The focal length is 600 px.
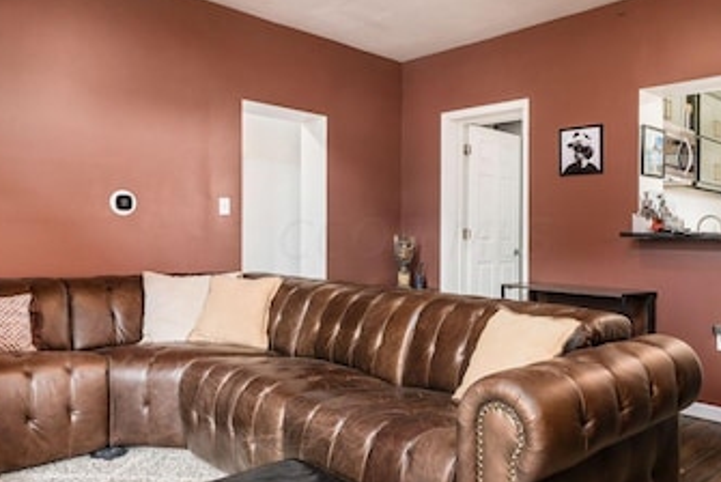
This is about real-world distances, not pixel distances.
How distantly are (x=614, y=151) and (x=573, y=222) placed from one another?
0.58m

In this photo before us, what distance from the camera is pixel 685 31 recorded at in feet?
11.8

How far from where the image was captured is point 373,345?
112 inches

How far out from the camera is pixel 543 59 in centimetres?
444

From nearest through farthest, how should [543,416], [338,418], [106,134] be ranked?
[543,416], [338,418], [106,134]

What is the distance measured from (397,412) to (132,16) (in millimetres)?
3225

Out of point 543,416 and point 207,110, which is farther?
point 207,110

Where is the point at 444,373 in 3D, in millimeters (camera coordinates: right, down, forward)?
(365, 557, 2491)

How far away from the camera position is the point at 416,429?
75.0 inches

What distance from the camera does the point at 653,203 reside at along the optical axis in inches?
157

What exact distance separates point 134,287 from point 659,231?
3.33m

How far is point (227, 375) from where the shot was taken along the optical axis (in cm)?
282

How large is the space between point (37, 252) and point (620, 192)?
3.70 metres

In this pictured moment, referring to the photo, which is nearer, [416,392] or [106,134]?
[416,392]

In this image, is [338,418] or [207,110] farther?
[207,110]

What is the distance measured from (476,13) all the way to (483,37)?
523 millimetres

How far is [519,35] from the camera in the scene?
4593 mm

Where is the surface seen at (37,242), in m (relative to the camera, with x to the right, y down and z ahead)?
(-1.87, 0.01, 3.70)

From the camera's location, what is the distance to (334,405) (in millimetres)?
2233

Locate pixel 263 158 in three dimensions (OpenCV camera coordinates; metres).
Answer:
(-0.83, -0.74, 5.43)

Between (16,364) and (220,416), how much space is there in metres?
1.00

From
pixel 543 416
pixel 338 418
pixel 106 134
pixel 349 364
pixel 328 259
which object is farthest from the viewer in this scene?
pixel 328 259

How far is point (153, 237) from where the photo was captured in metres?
4.13
